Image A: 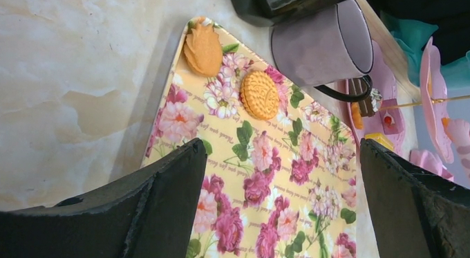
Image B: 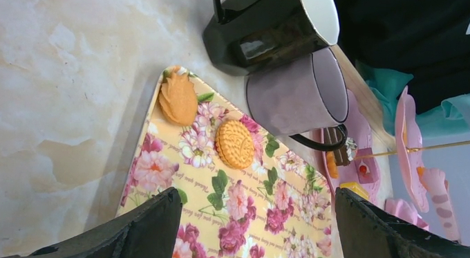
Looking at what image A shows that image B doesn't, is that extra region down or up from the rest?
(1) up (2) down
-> (2)
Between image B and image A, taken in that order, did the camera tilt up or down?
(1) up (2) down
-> (2)
